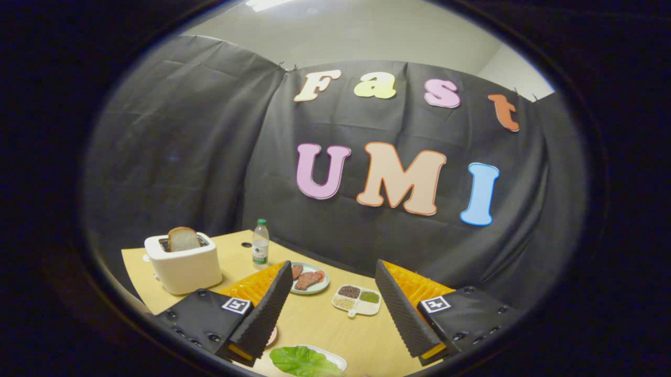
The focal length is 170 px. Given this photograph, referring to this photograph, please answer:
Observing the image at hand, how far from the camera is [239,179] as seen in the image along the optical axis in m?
0.938

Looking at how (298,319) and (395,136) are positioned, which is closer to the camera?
(298,319)

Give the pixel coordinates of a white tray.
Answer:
(336, 359)

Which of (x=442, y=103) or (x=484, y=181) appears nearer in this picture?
(x=484, y=181)

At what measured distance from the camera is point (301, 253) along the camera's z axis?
83.8cm

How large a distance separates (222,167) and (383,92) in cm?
100.5

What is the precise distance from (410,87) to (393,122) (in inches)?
10.55

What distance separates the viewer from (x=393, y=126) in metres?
0.663

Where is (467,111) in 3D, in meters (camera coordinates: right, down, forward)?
(0.575, -0.434, 0.524)

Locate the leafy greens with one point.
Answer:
[304, 362]

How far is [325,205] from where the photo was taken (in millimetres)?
787

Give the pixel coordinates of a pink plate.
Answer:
(272, 335)

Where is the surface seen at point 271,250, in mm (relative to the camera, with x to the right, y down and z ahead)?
(-339, 310, 760)

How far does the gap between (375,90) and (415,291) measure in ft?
3.021

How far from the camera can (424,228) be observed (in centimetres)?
61.6

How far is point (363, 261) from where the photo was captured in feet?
2.352

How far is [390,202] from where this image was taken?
672 millimetres

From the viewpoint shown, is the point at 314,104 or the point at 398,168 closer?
the point at 398,168

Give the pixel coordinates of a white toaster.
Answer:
(184, 265)

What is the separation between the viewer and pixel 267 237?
1.862 ft

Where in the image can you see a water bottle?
(261, 244)

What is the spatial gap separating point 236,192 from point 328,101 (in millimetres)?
816
